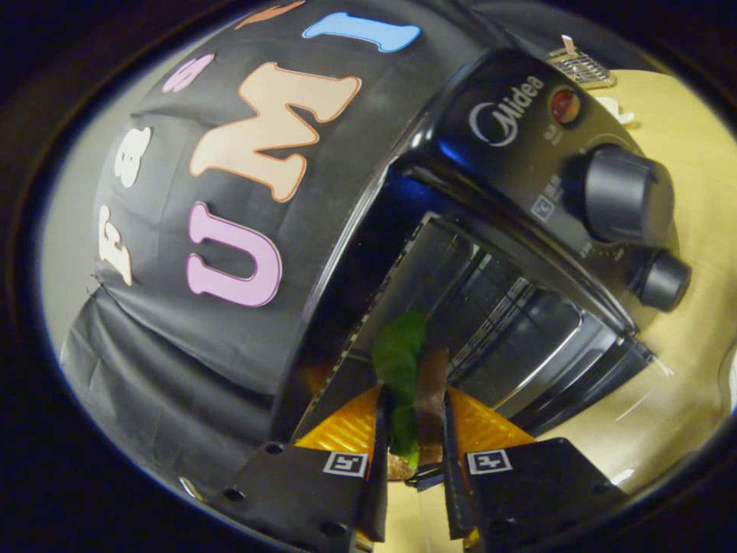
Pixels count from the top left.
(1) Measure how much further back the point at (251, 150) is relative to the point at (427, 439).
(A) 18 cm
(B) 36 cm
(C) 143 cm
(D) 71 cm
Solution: B
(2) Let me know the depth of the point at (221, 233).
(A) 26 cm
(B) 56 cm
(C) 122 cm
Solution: B
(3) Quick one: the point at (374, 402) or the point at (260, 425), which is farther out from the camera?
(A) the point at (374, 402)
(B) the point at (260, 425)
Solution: B
